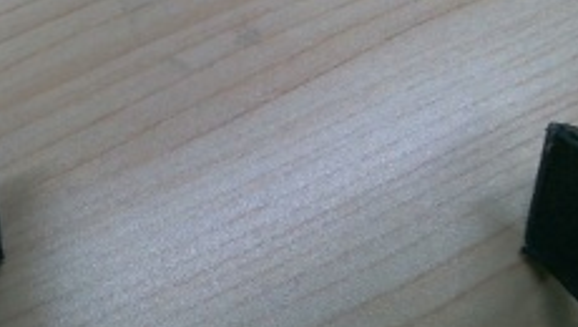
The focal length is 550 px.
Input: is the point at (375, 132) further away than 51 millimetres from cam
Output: Yes.
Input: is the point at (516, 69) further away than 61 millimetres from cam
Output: Yes.
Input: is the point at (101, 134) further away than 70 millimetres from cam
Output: Yes.
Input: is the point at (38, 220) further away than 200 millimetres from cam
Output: No.
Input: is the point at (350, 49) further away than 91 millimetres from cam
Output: Yes.
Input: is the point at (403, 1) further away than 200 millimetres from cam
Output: No.
